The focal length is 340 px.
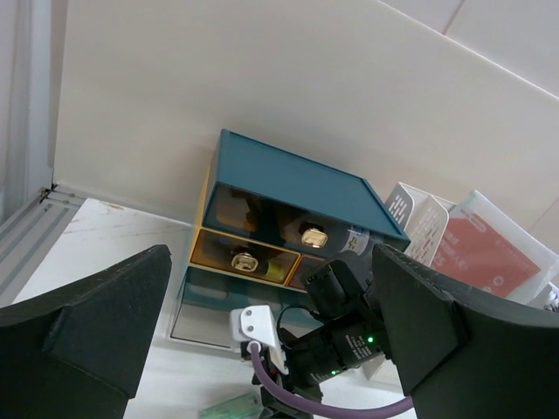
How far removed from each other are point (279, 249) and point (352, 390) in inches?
10.42

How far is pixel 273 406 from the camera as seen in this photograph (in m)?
0.362

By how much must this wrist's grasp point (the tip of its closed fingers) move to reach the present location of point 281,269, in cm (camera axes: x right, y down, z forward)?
(0.5, 7.2, 39.8)

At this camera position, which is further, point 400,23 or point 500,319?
point 400,23

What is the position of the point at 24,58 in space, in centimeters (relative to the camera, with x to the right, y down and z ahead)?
(-48.6, -29.3, 63.9)

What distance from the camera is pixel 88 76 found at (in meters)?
0.620

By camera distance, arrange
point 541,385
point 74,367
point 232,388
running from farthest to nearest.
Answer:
point 232,388 > point 74,367 > point 541,385

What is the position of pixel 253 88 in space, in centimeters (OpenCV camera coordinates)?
(-5.5, -24.5, 66.3)

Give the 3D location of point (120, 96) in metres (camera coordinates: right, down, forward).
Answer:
(-0.308, -0.224, 0.644)

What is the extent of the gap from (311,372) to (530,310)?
1.132ft

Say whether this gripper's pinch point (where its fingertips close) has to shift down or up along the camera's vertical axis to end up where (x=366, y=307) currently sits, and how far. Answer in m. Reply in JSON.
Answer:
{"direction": "down", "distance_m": 0.081}

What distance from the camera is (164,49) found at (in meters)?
0.611

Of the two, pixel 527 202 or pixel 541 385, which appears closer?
pixel 541 385

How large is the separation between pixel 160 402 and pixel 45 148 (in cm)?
58.3

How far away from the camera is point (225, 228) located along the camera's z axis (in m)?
0.492

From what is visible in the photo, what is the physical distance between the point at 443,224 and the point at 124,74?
66.0cm

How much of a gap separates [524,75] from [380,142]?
0.327m

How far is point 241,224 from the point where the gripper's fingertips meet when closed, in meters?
0.347

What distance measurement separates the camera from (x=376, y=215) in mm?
593

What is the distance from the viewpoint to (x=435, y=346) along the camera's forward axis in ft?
0.292

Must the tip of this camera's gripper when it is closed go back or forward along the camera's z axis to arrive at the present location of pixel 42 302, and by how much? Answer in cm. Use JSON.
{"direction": "back", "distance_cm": 6.4}

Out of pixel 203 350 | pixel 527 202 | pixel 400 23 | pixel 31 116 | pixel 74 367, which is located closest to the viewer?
pixel 74 367

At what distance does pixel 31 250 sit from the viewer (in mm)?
548

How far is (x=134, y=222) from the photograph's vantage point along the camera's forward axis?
0.695m

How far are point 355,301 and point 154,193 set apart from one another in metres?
0.548

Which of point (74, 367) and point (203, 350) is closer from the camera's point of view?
point (74, 367)

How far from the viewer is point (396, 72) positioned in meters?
0.677
